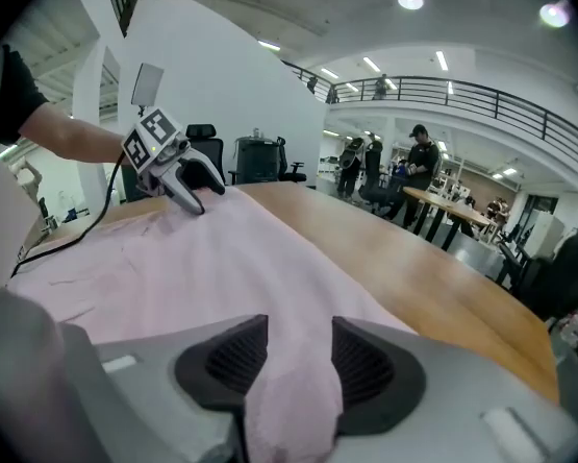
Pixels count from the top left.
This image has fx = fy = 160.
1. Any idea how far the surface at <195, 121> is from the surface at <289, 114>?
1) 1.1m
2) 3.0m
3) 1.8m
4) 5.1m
3)
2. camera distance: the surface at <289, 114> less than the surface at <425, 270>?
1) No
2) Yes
1)
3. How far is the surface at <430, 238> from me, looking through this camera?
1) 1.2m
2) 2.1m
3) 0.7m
1)
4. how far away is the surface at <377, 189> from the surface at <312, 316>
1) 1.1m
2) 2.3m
2)
